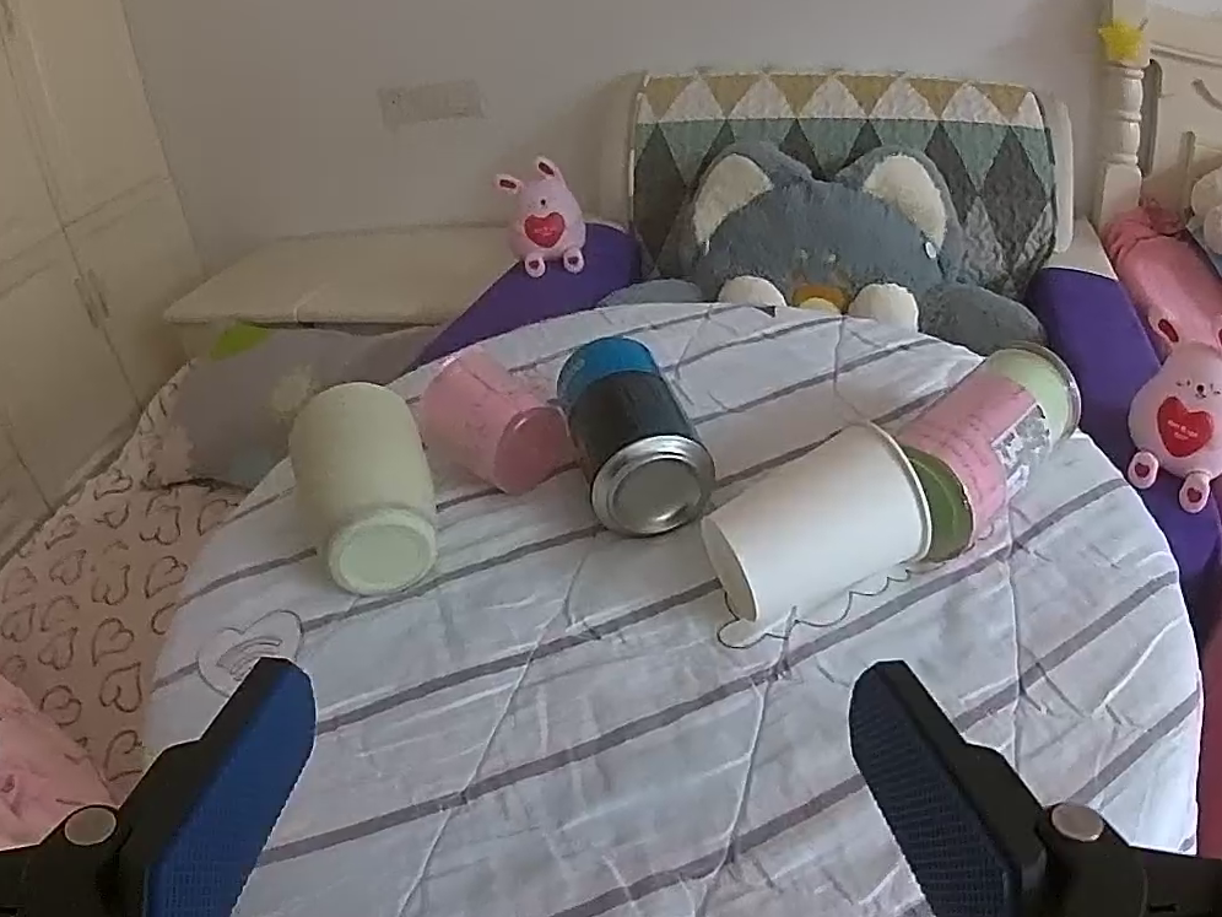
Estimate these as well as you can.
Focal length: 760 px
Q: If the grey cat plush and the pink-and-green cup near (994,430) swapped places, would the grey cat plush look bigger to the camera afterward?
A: Yes
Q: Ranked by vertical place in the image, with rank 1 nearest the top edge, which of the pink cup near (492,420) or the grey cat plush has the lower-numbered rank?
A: The grey cat plush
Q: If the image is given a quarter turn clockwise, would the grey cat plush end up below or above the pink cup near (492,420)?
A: Below
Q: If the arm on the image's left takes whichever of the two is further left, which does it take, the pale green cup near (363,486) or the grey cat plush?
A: The pale green cup
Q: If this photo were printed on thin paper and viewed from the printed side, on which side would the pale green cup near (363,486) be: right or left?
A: Left
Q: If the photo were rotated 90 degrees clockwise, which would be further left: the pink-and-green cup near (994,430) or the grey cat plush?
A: The pink-and-green cup
